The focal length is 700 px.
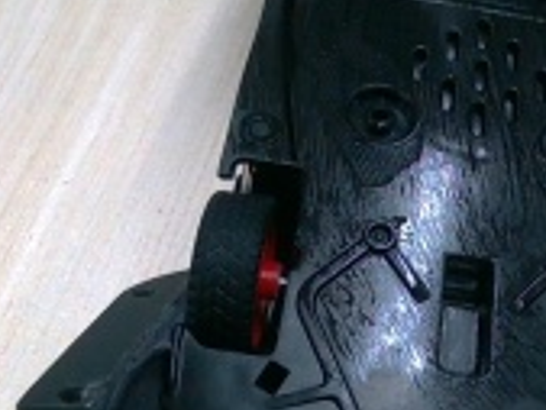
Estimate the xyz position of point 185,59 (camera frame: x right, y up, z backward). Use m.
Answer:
(-0.018, 0.031, -0.161)

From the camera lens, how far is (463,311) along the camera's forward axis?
7.5 centimetres

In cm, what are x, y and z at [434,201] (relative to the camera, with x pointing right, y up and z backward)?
(1.9, 0.0, -8.2)

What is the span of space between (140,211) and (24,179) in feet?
0.088

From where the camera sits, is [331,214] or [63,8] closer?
[331,214]

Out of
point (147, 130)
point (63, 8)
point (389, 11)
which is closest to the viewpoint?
point (389, 11)

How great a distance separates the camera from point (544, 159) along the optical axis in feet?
0.274

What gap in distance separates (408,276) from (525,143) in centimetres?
2.3

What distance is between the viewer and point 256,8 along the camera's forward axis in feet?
0.545

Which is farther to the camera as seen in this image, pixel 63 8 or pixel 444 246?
pixel 63 8

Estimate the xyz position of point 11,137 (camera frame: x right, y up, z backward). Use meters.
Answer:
(-0.053, 0.014, -0.157)

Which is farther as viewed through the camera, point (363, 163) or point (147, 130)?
point (147, 130)

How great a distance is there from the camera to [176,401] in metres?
0.078

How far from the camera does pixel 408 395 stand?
7.2 cm

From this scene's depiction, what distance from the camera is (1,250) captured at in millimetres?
141

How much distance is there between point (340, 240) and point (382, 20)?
0.032m

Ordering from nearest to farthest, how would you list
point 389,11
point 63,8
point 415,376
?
point 415,376, point 389,11, point 63,8

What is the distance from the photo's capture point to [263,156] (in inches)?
3.40

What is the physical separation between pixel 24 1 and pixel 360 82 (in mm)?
118

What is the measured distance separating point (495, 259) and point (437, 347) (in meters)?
0.013

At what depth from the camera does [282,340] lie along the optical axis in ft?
0.252

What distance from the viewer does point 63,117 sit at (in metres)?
0.157
